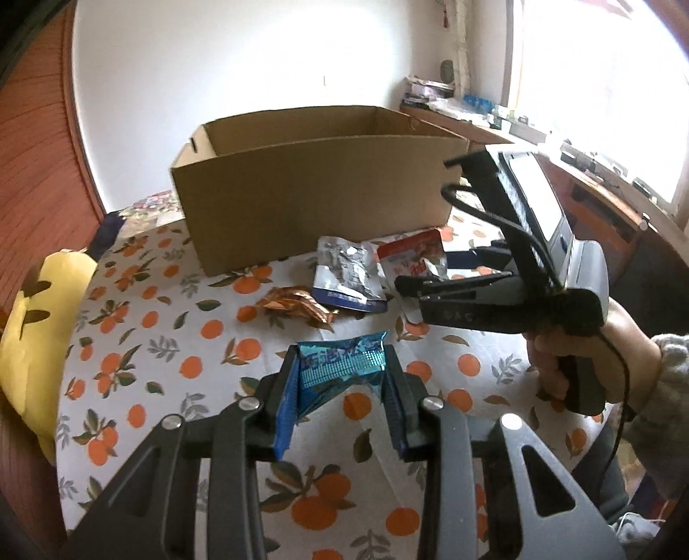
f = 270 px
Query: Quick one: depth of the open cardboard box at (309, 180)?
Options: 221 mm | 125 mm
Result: 221 mm
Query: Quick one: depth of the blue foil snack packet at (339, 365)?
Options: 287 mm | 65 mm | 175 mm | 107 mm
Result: 107 mm
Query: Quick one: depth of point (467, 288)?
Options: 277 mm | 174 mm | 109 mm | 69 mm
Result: 174 mm
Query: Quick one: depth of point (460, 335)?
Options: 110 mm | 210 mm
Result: 210 mm
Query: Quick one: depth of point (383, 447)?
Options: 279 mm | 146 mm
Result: 146 mm
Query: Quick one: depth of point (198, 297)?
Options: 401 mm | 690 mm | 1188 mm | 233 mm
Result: 233 mm
